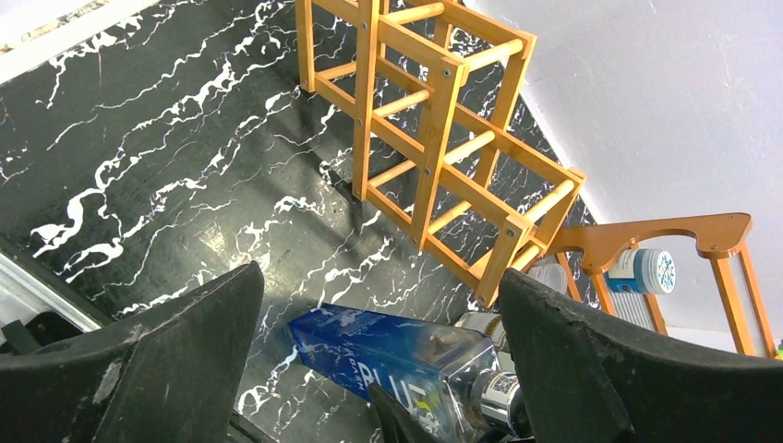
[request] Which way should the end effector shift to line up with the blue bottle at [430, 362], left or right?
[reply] Right
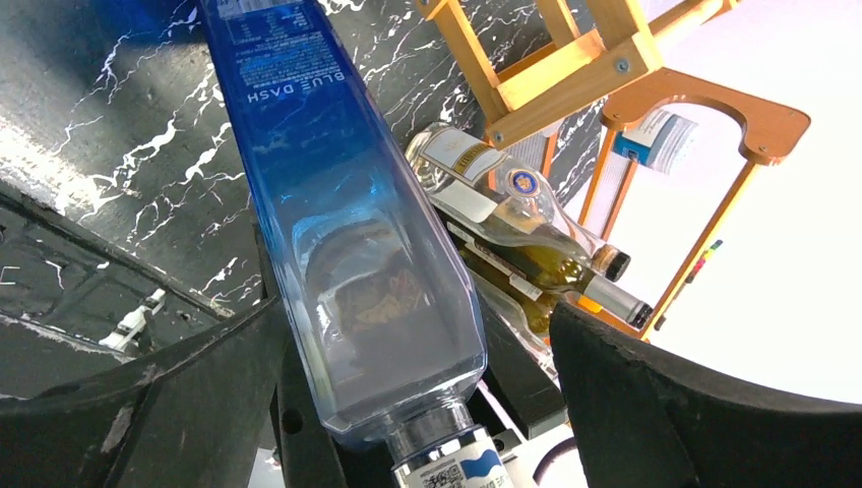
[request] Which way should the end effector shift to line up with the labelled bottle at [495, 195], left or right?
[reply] Right
